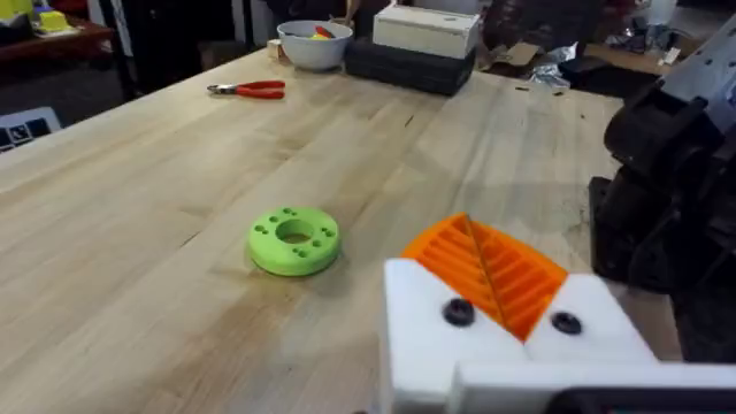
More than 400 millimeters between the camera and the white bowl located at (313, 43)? Yes
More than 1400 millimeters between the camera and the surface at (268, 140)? No
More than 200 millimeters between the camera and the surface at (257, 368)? Yes
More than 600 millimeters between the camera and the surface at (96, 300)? No
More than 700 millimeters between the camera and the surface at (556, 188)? No
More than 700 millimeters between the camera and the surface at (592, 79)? Yes
